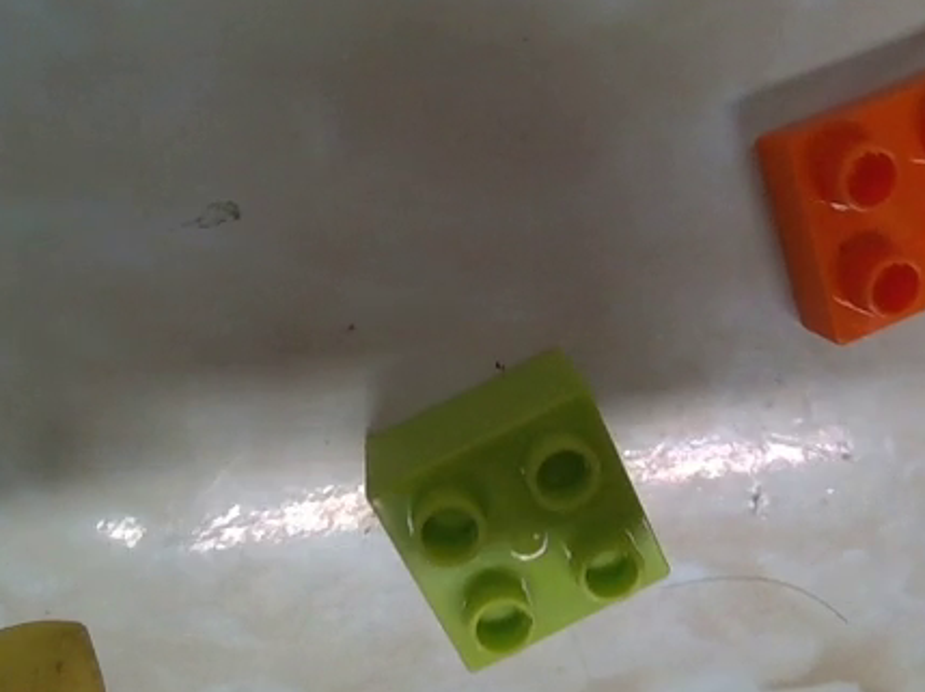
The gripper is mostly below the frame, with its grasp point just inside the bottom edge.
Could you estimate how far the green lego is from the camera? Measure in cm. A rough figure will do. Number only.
11
